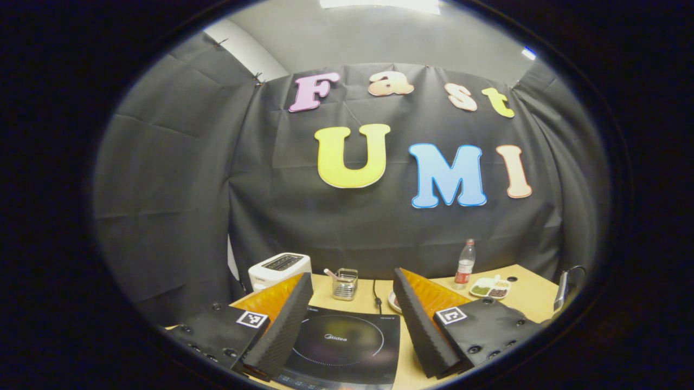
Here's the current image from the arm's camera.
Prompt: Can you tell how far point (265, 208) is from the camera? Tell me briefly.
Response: Seen from the camera, point (265, 208) lies at a depth of 0.781m.

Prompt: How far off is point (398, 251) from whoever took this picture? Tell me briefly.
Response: Along the camera's viewing axis, point (398, 251) is 0.678m out.

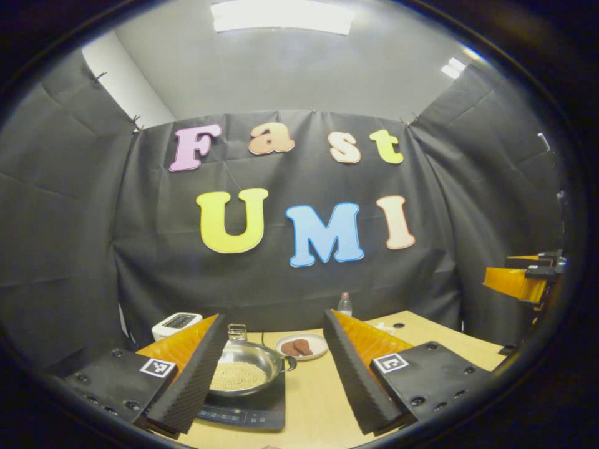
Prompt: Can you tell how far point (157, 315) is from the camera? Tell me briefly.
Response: Seen from the camera, point (157, 315) lies at a depth of 0.714m.

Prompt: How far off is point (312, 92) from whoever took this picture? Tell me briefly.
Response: Along the camera's viewing axis, point (312, 92) is 2.161m out.

